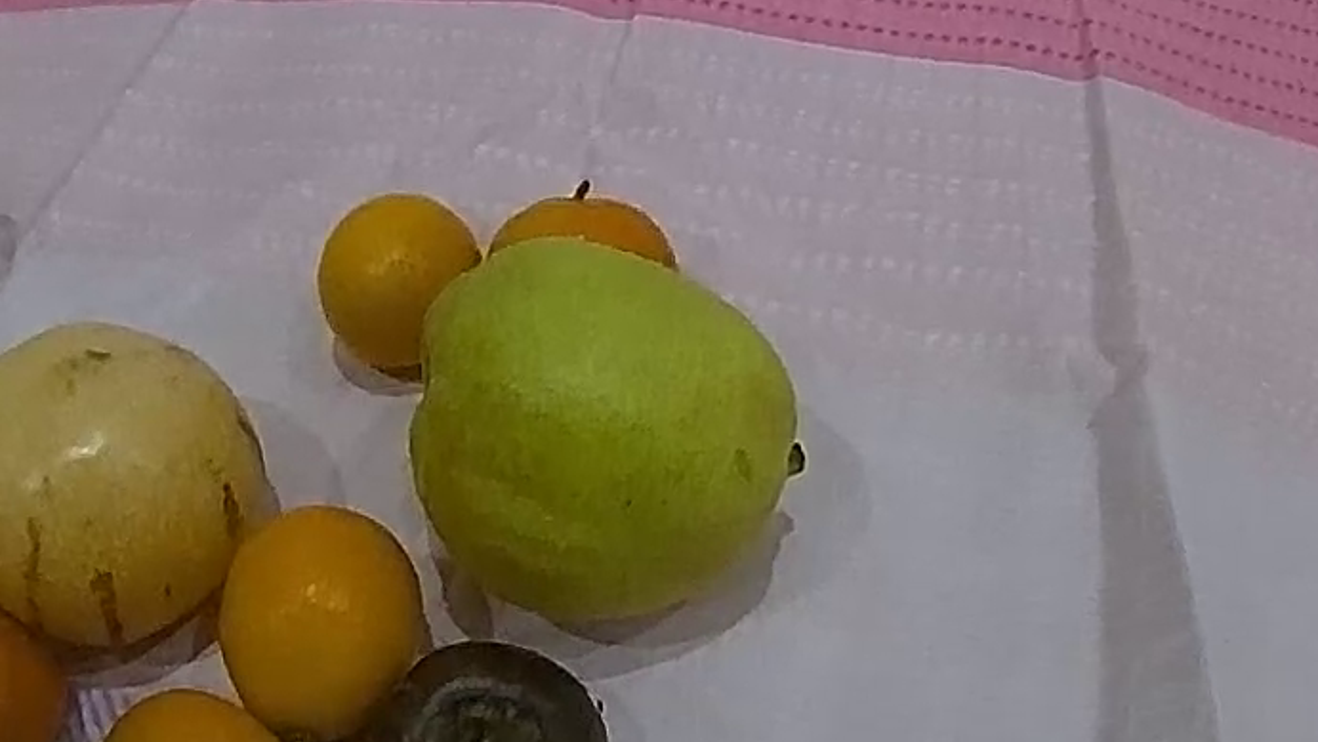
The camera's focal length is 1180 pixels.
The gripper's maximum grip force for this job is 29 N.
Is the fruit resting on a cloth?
Yes, it is.
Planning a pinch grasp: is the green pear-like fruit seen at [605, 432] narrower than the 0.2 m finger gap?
yes
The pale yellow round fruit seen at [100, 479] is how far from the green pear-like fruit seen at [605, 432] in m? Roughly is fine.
About 0.09 m, straight-line.
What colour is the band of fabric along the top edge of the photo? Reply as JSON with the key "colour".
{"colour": "pink"}
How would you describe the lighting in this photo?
The lighting is rather dim, with soft shadows around the fruit.
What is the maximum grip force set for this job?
The maximum grip force is 29 N.
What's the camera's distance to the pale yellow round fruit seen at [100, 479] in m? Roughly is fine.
Somewhere near 0.19 m.
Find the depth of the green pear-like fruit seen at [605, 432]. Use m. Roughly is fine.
It's about 0.17 m away.
